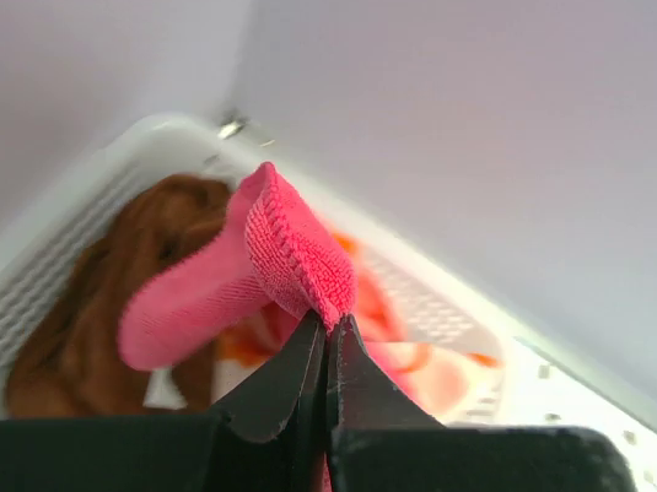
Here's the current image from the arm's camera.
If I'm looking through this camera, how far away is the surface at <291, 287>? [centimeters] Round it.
14 cm, roughly.
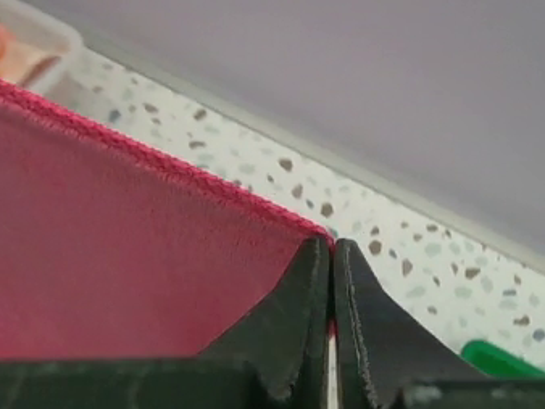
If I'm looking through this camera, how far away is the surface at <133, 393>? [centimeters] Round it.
3 cm, roughly.
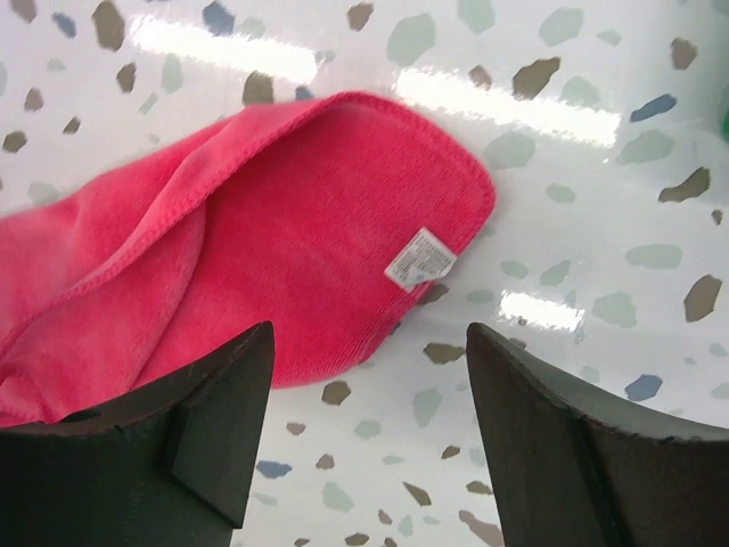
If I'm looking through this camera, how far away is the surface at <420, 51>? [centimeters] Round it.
17 cm, roughly.
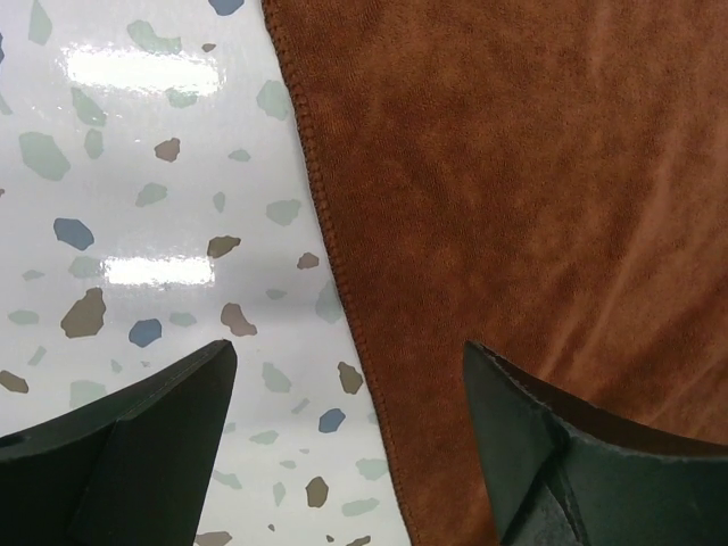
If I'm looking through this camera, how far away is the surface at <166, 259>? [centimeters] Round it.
19 cm, roughly.
